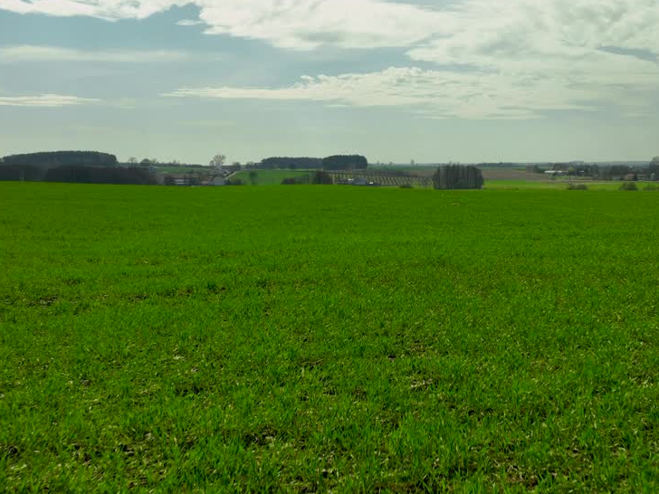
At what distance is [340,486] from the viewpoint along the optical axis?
6.25 m

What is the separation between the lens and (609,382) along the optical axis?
876 centimetres

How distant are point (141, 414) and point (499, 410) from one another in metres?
4.75

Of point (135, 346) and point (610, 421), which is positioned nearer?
point (610, 421)

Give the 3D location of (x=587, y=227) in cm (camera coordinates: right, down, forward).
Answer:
(1597, -123, 3606)

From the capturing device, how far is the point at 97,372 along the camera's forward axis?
10505mm

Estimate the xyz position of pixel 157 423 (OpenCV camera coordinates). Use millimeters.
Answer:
(-2159, 2270, 8173)

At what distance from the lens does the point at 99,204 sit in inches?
2437

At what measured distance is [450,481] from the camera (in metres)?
6.23

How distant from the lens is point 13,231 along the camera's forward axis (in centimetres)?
3704

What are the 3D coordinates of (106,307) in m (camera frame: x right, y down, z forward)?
(-5.40, 1.51, 16.10)

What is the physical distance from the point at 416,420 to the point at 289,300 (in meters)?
8.60

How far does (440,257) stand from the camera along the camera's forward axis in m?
23.7

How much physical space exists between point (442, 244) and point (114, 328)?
17.6 metres

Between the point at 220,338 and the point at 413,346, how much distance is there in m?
3.80

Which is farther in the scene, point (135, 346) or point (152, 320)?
point (152, 320)

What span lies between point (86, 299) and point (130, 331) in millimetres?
4532

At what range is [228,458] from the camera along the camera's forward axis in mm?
6989

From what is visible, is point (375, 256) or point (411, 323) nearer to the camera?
point (411, 323)

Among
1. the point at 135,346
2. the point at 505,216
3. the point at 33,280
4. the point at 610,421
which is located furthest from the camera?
the point at 505,216

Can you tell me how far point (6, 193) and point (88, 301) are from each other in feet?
232

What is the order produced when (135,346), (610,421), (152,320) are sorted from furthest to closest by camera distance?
(152,320) → (135,346) → (610,421)

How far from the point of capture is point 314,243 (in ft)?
96.1
